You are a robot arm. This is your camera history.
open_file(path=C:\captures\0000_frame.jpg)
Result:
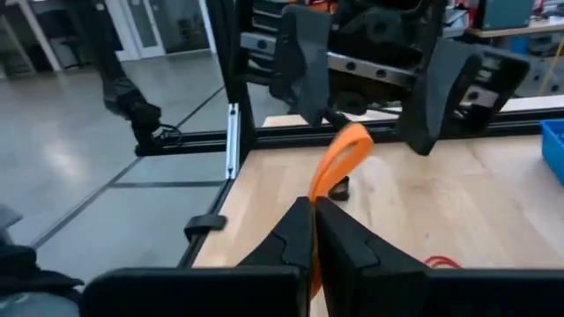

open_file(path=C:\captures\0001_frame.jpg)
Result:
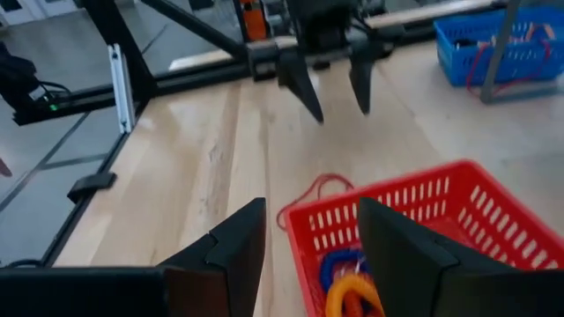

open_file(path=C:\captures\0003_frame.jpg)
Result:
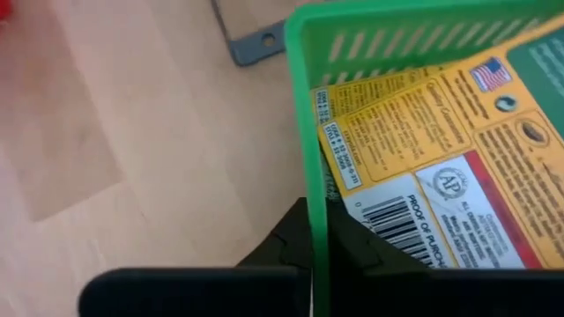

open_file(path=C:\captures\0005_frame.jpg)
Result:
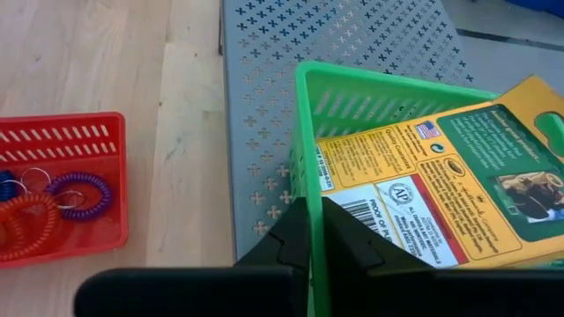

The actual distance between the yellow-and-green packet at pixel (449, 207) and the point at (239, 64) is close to fifteen centimetres.
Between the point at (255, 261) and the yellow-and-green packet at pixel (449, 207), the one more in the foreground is the point at (255, 261).
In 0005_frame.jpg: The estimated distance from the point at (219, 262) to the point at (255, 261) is twenty-two centimetres.
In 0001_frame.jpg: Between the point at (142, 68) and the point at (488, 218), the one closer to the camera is the point at (488, 218).
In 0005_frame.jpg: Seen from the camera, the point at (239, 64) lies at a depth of nineteen centimetres.
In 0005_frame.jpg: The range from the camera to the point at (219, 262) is twenty-six centimetres.
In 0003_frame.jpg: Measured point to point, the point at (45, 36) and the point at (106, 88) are four centimetres apart.
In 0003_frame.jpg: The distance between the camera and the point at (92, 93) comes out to fourteen centimetres.
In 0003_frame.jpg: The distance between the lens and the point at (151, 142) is fourteen centimetres.
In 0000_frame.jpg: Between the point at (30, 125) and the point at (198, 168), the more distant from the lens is the point at (30, 125).
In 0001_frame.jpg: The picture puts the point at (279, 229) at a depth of twenty-seven centimetres.
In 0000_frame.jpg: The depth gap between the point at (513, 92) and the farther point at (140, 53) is five hundred one centimetres.
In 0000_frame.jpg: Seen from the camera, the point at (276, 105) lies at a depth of three hundred sixteen centimetres.
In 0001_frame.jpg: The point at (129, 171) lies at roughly thirty-nine centimetres from the camera.
